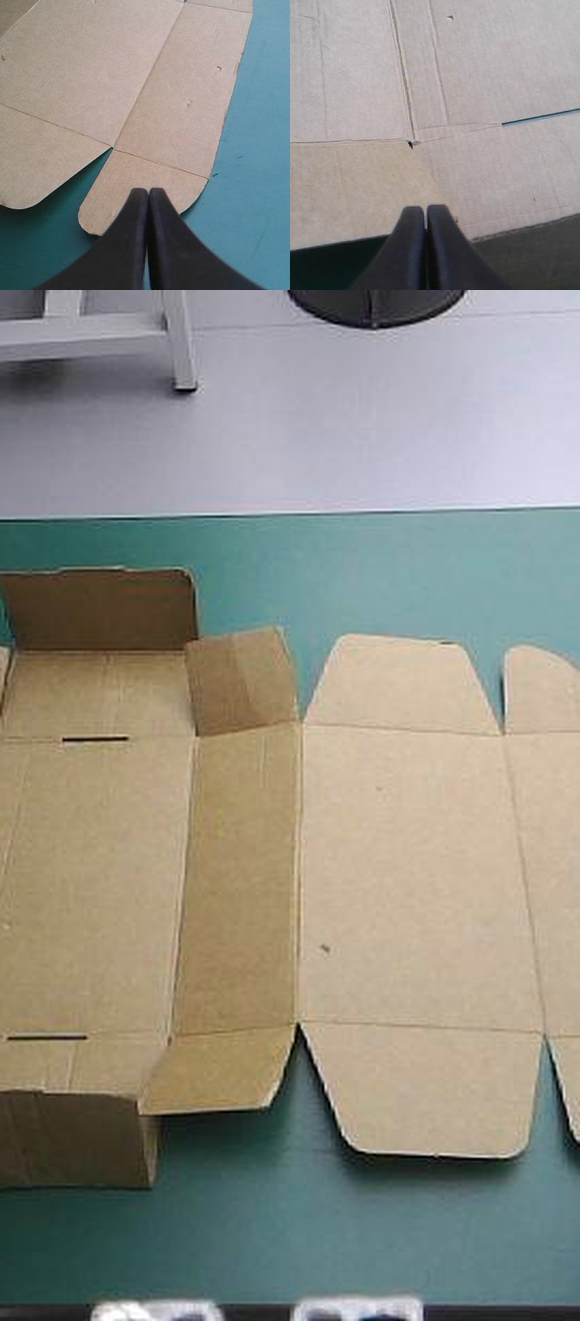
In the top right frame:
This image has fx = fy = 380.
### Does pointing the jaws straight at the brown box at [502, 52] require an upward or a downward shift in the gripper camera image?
up

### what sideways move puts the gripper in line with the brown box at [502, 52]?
57 millimeters to the right

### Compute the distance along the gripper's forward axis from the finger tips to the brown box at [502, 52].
roughly 169 millimeters

